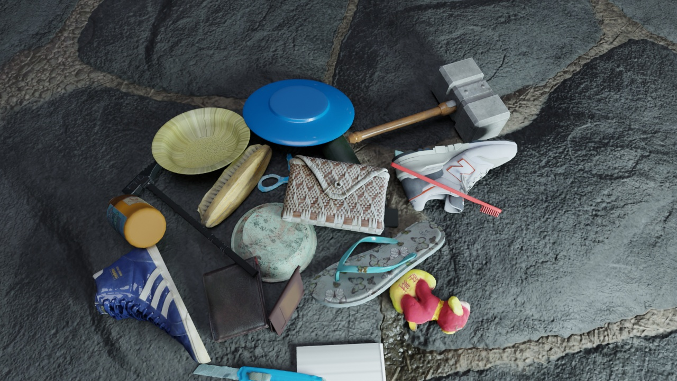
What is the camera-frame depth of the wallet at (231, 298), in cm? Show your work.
Edge pixels: (229, 265), (241, 335)
Actual size across the view ≈ 11.8 cm
Apparent size = √((241 − 229)² + (335 − 265)²) = 71 px
Focal length ≈ 490 px
Depth = focal length × actual size / apparent size = 490 × 11.8 / 71 = 81.4 cm
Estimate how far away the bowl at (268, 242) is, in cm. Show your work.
Edge pixels: (246, 211), (303, 270)
Actual size across the view ≈ 14.6 cm
Apparent size = √((303 − 246)² + (270 − 211)²) = 82 px
Depth = focal length × actual size / apparent size = 490 × 14.6 / 82 = 87.2 cm
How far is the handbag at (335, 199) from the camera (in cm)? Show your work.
Edge pixels: (286, 188), (385, 203)
Actual size across the view ≈ 17.9 cm
Apparent size = √((385 − 286)² + (203 − 188)²) = 100 px
Depth = focal length × actual size / apparent size = 490 × 17.9 / 100 = 87.7 cm
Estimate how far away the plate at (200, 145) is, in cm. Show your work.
Edge pixels: (153, 156), (247, 125)
Actual size across the view ≈ 19.1 cm
Apparent size = √((247 − 153)² + (156 − 125)²) = 99 px
Depth = focal length × actual size / apparent size = 490 × 19.1 / 99 = 94.5 cm
